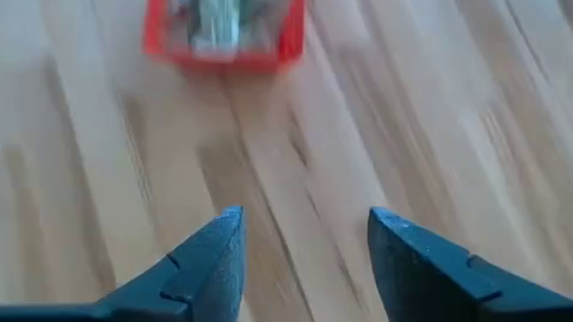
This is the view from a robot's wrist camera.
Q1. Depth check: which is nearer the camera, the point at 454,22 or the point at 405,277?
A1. point at 405,277

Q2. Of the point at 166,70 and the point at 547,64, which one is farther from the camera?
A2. point at 547,64

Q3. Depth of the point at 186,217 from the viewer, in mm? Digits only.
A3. 295

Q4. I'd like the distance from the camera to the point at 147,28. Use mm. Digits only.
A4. 275

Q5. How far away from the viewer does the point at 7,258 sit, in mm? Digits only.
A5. 274

